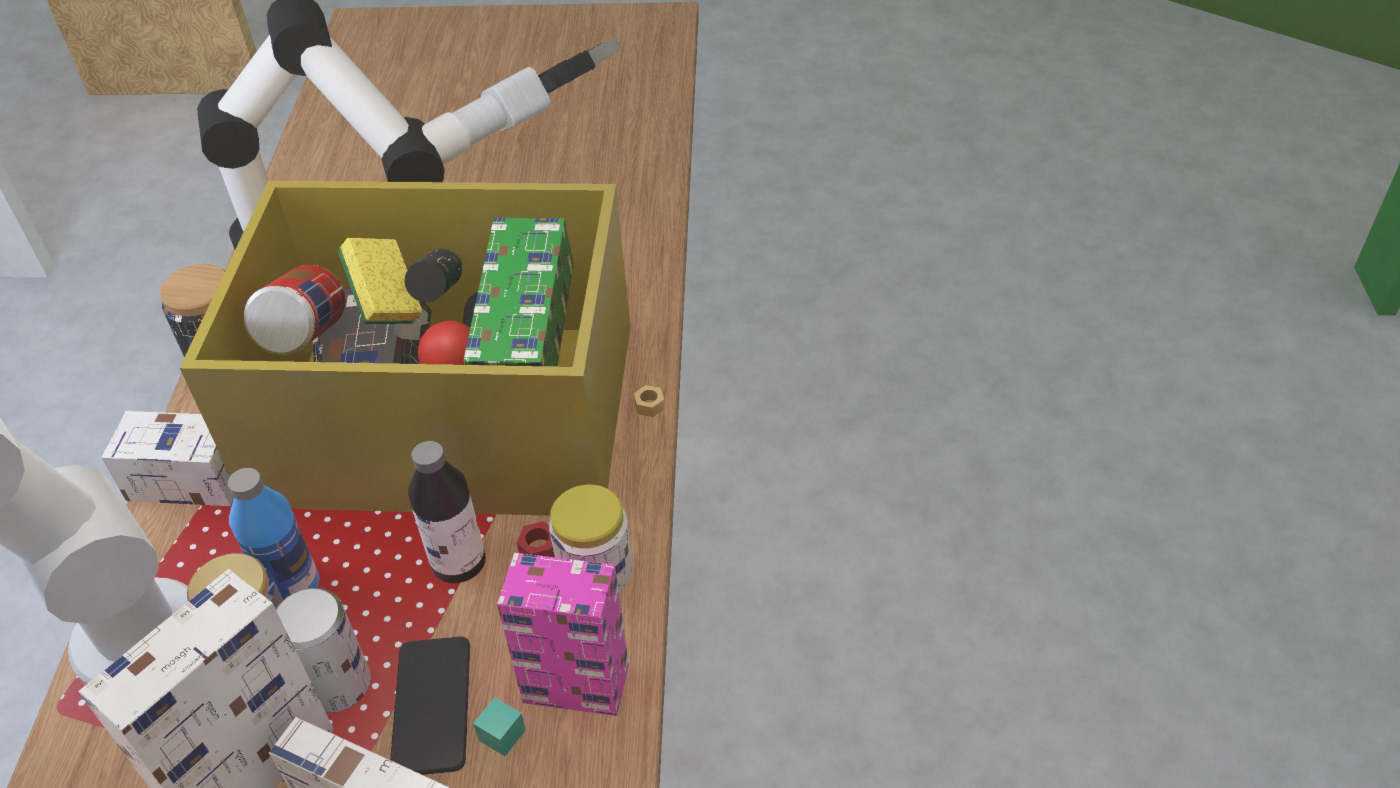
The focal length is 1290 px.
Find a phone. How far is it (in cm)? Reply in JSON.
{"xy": [431, 705], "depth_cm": 124.2}
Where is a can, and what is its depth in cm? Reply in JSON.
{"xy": [326, 647], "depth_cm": 117.4}
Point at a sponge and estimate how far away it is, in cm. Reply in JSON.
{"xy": [378, 281], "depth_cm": 136.7}
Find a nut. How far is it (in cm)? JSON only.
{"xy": [649, 395], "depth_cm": 151.6}
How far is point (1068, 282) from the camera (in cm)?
256.5
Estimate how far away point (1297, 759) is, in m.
1.854
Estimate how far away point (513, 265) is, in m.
1.353
